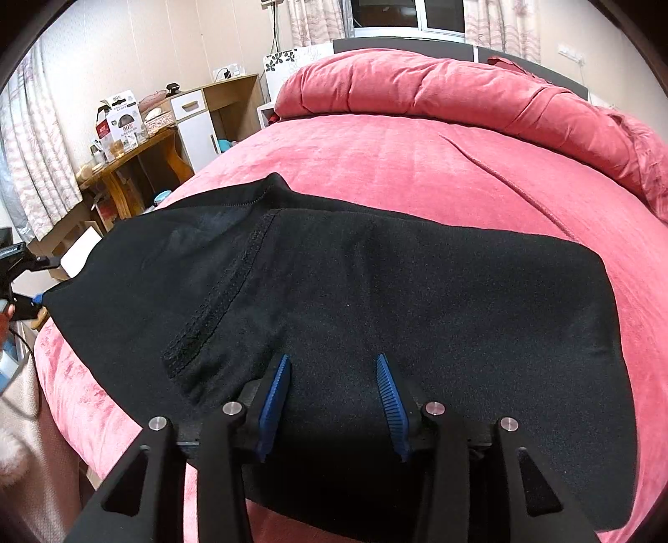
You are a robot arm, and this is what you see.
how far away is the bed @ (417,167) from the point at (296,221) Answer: From the point at (296,221) to the bed @ (417,167) it is 21.2 centimeters.
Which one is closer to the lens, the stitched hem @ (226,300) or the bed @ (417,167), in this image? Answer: Out of the stitched hem @ (226,300) and the bed @ (417,167), closest to the camera is the stitched hem.
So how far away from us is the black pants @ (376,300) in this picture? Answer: The estimated depth of the black pants @ (376,300) from the camera is 12.8 centimeters.
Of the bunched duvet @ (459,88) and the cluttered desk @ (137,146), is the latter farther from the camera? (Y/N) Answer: Y
